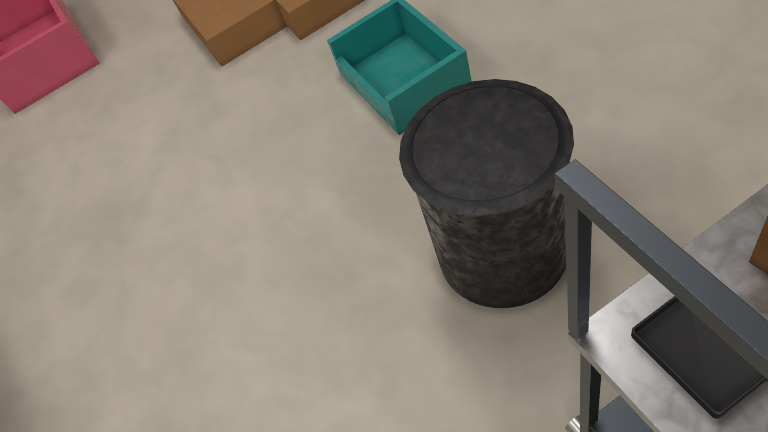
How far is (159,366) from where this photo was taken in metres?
2.629

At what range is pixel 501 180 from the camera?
6.427 feet

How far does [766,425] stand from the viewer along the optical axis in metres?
1.258

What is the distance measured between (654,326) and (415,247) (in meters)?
1.336

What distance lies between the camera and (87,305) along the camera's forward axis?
2.872 m

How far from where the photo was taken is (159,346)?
2679mm

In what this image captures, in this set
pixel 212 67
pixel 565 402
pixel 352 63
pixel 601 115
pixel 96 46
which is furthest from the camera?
pixel 96 46

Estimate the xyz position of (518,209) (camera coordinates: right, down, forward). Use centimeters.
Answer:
(38.0, -1.8, 194.9)

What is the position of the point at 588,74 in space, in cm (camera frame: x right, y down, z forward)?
(87.2, -60.3, 294.2)

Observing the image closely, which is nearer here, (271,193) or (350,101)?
(271,193)

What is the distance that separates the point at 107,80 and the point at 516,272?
255.8cm

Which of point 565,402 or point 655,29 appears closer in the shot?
point 565,402

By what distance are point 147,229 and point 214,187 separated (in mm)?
342

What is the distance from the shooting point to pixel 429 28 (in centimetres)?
300.6

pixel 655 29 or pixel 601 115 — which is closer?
pixel 601 115

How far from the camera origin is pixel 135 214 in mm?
3095

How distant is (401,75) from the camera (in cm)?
316.0

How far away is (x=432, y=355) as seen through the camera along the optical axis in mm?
2402

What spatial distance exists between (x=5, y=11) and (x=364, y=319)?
3.000 meters

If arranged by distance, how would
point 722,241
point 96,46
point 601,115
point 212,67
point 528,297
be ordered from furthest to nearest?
1. point 96,46
2. point 212,67
3. point 601,115
4. point 528,297
5. point 722,241

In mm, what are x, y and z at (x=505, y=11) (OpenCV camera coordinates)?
(576, -970, 3273)

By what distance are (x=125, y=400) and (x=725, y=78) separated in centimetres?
265.3

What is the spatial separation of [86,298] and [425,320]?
1.457 m
